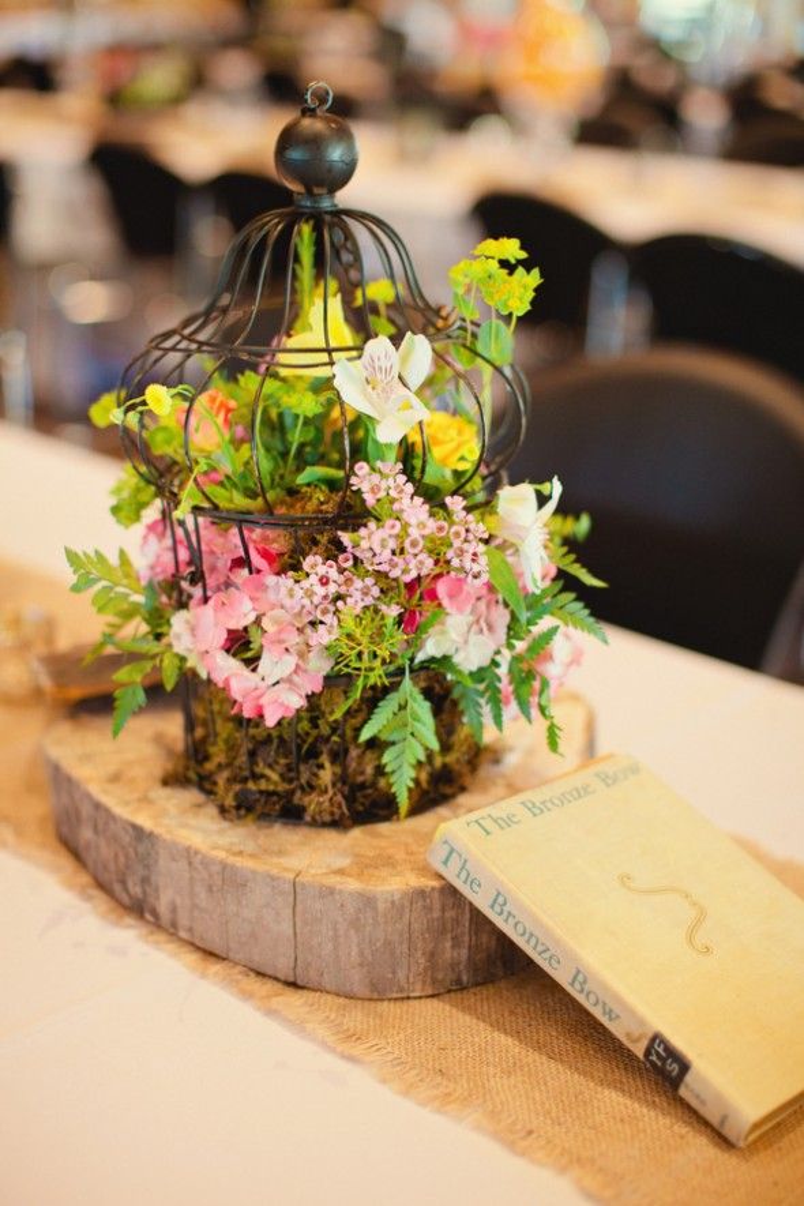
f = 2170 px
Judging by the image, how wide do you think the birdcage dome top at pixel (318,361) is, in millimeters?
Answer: The birdcage dome top at pixel (318,361): about 166 millimeters.
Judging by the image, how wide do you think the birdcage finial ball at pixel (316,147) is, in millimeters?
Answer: The birdcage finial ball at pixel (316,147): about 38 millimeters.
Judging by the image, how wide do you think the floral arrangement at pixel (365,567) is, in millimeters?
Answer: The floral arrangement at pixel (365,567): about 261 millimeters.
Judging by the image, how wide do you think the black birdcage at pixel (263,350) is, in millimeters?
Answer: The black birdcage at pixel (263,350): about 199 millimeters.
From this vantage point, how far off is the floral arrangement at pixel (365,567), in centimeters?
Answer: 100.8 centimeters, roughly.
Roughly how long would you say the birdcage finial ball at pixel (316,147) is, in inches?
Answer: 2.2 inches or so.
